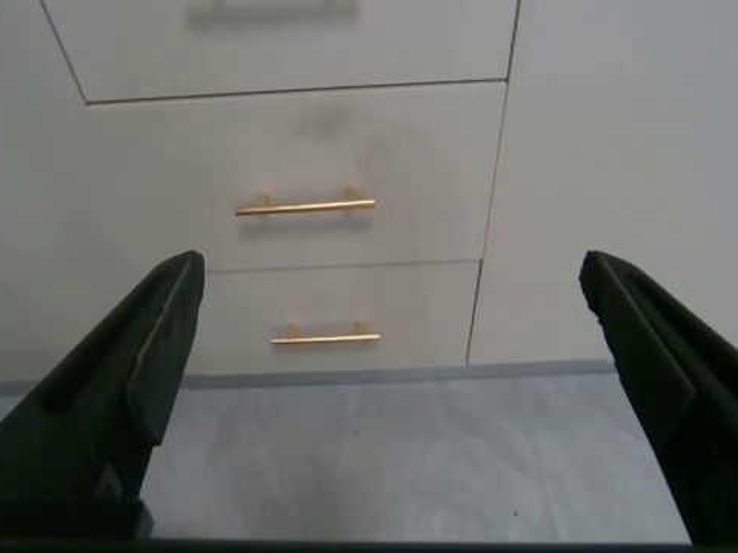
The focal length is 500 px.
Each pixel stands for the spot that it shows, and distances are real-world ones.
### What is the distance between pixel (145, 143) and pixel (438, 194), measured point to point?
Somewhere around 31.7 cm.

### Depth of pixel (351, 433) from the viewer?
The depth is 74.3 cm.

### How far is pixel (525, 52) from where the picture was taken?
Maybe 45.9 cm.

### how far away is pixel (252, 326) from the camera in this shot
Maybe 72.9 cm.

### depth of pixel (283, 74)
I'd say 46.7 cm.

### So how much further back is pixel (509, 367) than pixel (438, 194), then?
by 26.4 cm

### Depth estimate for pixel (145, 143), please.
The camera is 51.3 cm from pixel (145, 143).

